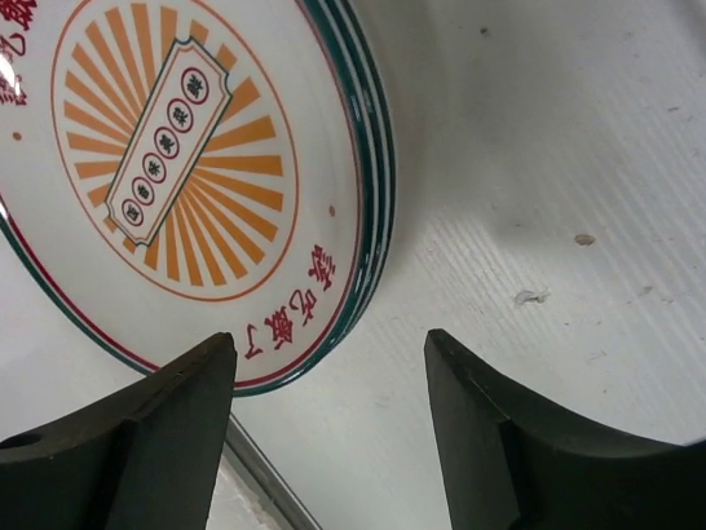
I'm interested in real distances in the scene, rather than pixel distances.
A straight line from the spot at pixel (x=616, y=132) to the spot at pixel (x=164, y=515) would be 145 millimeters long.
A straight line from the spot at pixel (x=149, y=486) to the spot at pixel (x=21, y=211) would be 208 millimeters long.
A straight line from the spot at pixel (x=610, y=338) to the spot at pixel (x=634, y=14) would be 97 millimeters long.
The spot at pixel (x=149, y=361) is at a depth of 243 millimeters.
